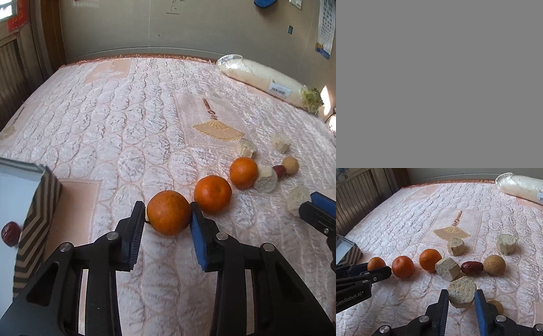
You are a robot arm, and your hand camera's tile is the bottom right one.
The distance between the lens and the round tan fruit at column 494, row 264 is 0.149 meters.
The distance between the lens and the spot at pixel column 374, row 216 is 0.441 meters.
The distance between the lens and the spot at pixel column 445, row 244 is 0.227 meters.
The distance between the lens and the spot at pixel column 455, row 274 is 0.165 meters.
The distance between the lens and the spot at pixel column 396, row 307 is 0.163 meters.
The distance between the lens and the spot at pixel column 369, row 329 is 0.145 meters.
